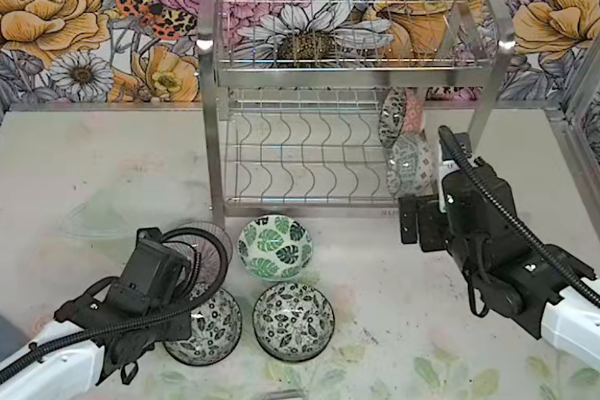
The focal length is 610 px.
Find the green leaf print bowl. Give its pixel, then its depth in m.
(270, 248), 1.006 m
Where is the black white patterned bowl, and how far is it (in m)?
(292, 321), 0.905 m
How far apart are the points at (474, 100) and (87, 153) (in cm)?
80.3
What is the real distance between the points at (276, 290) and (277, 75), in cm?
44.7
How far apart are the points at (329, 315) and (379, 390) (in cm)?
13.2
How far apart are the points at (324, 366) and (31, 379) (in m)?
0.49
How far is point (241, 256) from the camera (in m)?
0.95
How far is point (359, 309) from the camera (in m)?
0.96
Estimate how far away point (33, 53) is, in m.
1.16
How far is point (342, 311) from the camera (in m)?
0.95
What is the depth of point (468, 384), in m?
0.88
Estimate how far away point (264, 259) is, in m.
1.00
